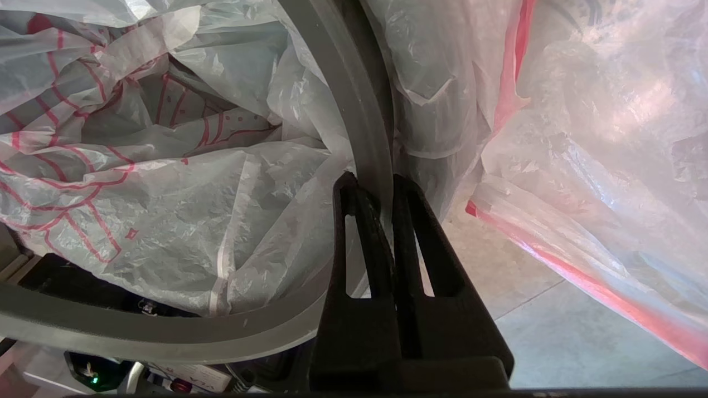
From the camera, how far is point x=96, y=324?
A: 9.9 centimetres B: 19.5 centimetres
B
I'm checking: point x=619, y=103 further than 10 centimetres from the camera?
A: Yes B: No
A
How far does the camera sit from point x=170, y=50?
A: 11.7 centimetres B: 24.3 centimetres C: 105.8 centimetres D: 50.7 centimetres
B
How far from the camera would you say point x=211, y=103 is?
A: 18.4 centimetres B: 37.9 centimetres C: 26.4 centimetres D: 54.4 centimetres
C
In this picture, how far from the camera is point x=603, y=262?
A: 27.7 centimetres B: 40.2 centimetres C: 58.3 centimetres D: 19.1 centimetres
A
